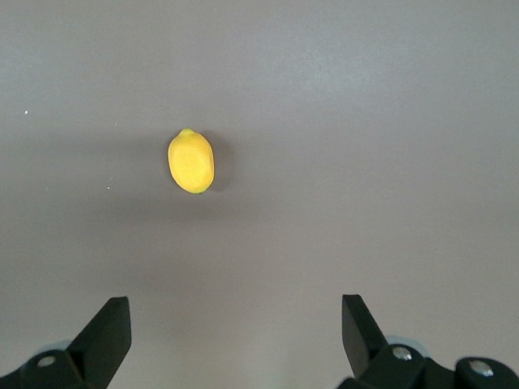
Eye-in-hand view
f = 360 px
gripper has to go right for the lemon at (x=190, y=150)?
Nope.
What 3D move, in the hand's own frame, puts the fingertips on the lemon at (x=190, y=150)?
Left: 7.9 cm, up: 5.0 cm and forward: 32.5 cm.
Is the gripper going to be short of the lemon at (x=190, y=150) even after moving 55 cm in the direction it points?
Nope.
